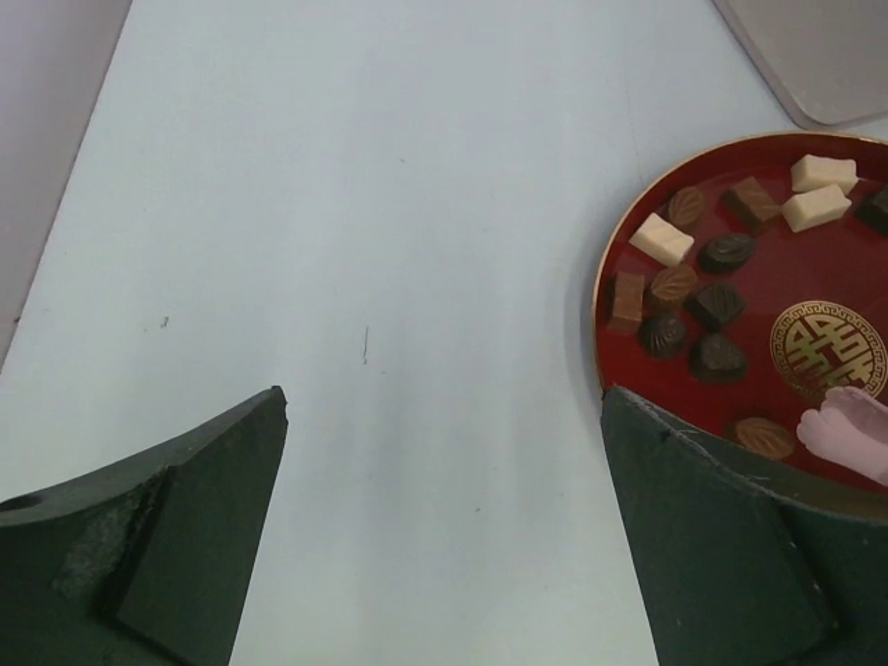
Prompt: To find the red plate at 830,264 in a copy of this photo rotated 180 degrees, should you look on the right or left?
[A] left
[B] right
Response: A

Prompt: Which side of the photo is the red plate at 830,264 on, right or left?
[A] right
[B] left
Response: A

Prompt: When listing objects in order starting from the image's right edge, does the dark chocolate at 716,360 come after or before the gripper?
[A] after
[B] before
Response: B

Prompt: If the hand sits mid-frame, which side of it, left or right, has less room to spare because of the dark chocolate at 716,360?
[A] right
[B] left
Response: A

